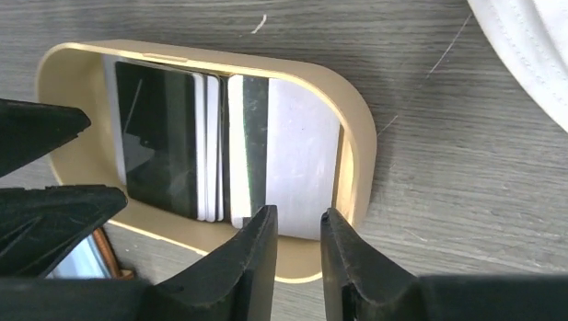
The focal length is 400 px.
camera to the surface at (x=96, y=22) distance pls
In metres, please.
0.248 m.
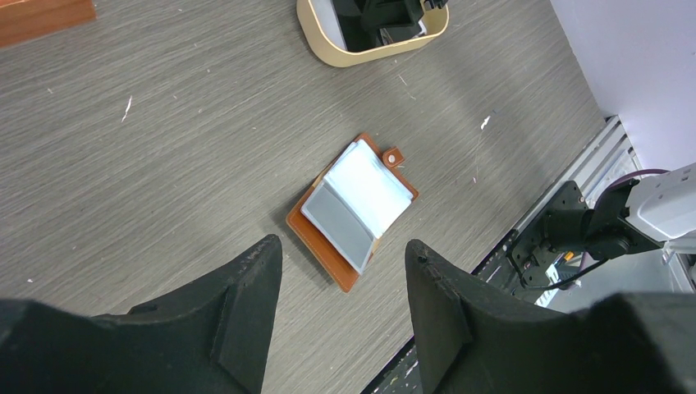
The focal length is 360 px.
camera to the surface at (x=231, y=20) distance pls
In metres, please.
0.366 m.
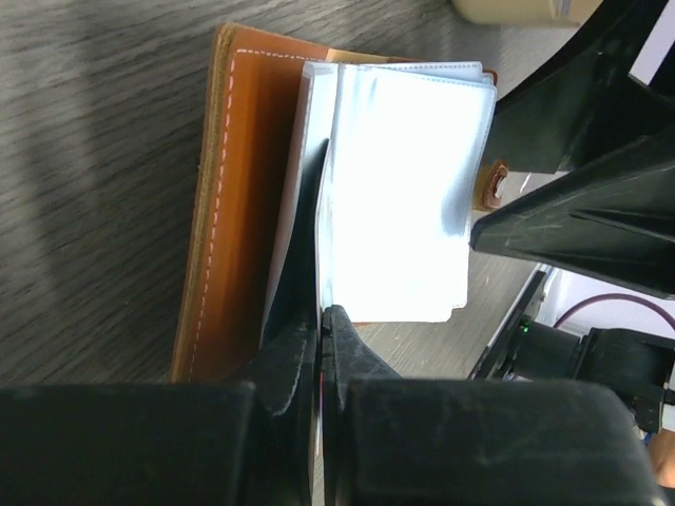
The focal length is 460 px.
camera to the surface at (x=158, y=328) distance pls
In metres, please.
0.118 m.
